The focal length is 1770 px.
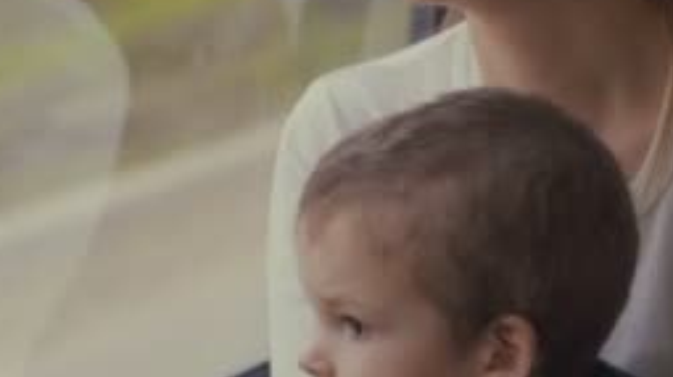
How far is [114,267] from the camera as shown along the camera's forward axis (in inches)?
64.3

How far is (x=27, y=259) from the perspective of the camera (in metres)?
1.53

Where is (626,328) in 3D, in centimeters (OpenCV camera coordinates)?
(20, 10, 124)

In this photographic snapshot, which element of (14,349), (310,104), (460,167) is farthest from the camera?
(14,349)

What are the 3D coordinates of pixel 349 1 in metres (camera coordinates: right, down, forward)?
(0.01, -0.20, 1.86)

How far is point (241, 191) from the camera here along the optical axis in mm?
1754

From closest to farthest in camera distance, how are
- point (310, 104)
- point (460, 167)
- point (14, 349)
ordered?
point (460, 167), point (310, 104), point (14, 349)

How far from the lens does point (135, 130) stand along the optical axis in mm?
1587

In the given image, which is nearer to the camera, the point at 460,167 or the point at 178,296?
the point at 460,167

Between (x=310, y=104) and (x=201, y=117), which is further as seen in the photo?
(x=201, y=117)

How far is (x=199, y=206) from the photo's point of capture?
1.71 metres

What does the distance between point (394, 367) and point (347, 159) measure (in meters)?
0.13

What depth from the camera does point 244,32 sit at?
170 cm

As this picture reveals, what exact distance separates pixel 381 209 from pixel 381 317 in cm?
7

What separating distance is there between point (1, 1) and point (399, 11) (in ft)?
1.99

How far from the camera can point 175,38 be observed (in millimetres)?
1605

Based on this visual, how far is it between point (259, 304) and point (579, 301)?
2.61 feet

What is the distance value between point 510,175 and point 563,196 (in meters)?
0.04

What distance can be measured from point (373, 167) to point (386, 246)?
1.9 inches

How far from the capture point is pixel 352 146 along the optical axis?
1083 millimetres

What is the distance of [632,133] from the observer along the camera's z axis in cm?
126

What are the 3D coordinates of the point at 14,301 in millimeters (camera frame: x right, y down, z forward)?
(-276, 97, 1531)

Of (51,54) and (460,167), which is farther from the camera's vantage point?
(51,54)
